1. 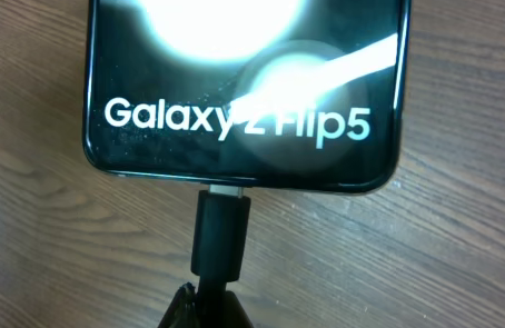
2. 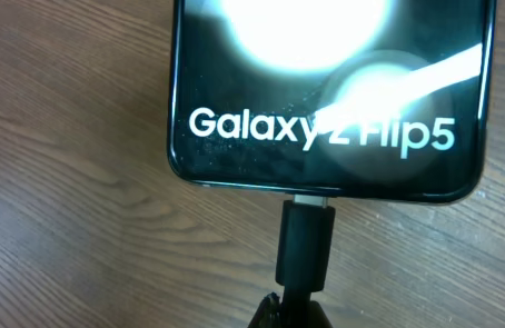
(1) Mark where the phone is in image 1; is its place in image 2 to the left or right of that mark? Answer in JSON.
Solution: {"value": "right"}
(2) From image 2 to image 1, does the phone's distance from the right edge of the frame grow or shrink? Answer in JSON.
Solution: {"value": "grow"}
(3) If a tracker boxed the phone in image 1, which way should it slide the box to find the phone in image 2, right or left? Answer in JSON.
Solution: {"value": "right"}
